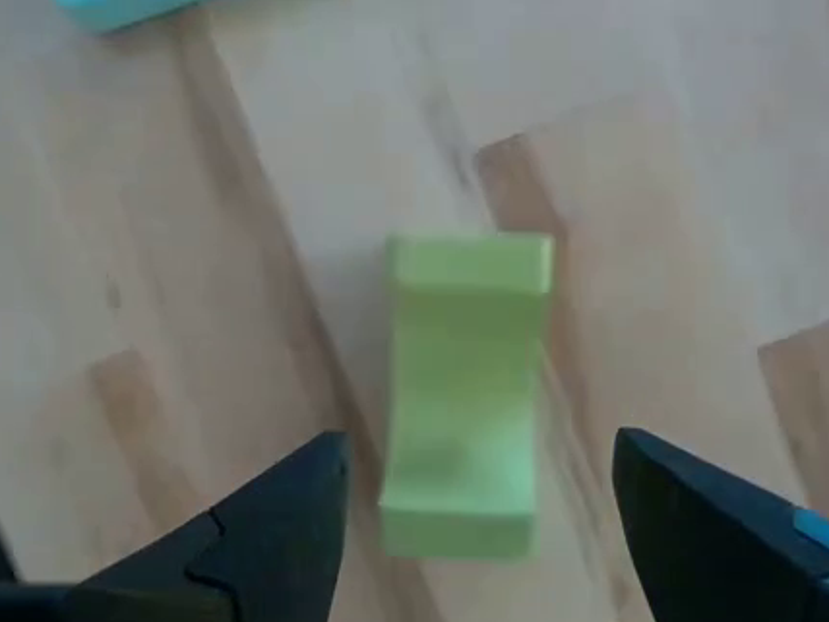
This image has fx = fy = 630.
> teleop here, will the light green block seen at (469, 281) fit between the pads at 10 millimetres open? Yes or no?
no
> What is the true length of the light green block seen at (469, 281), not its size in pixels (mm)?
62
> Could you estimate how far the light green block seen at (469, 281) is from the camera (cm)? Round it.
12
